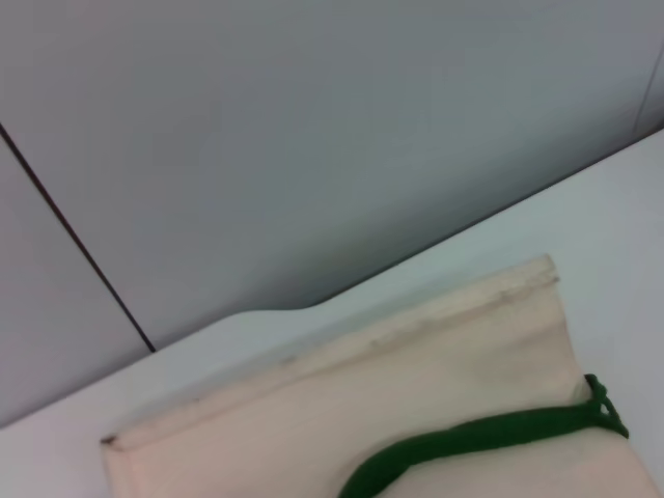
Prompt: From the camera's point of view, is the spot at (523, 392) or the spot at (215, 352) farther away?
(1) the spot at (215, 352)
(2) the spot at (523, 392)
Response: 1

Prompt: what is distance of the spot at (335, 188) to the camera
(1) 44.1 in
(2) 25.5 in
(3) 14.7 in
Response: 3

Prompt: Could you figure out which of the spot at (276, 294) and the spot at (102, 326) is farther away?
(1) the spot at (276, 294)
(2) the spot at (102, 326)
Response: 1

Prompt: Of the spot at (498, 412) and the spot at (83, 387), which is a longer way from the camera?
(1) the spot at (83, 387)
(2) the spot at (498, 412)
Response: 1

Prompt: Tell me the distance between the spot at (523, 392) and the spot at (83, 387).
(1) 2.8 in
(2) 10.3 in
(3) 5.4 in
(4) 1.5 in
Response: 2

